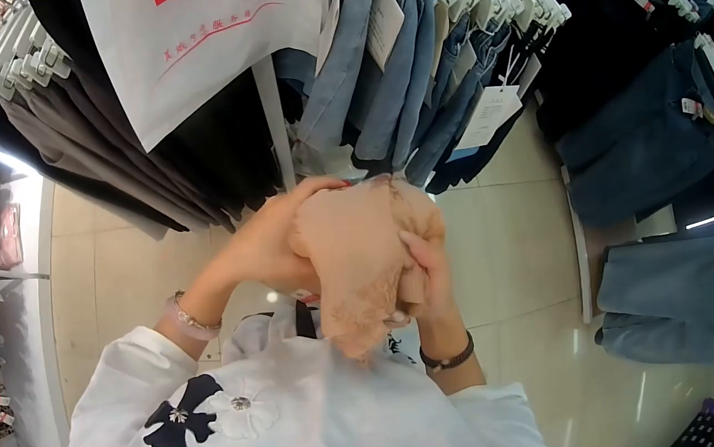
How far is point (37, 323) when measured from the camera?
96.9 cm

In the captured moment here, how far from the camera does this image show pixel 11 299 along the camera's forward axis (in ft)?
3.13

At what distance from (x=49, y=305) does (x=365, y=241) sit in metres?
1.64

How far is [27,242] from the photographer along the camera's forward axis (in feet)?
3.32

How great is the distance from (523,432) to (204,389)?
27.5cm

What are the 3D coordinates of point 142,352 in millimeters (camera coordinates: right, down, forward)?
(-204, 131, 271)

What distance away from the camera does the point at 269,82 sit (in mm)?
571

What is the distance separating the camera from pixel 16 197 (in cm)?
103.3

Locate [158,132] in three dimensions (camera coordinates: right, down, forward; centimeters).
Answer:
(-21.5, -10.3, 32.3)

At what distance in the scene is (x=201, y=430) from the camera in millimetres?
186

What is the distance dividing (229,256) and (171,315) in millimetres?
96

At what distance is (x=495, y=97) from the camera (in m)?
0.44

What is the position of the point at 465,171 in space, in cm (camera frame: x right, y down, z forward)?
(22.1, -10.1, 65.7)

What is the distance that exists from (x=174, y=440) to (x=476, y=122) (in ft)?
1.69

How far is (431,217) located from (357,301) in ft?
0.28

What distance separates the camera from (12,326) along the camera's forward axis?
936 mm

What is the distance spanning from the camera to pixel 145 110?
0.29 metres

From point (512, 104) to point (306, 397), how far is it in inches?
18.83
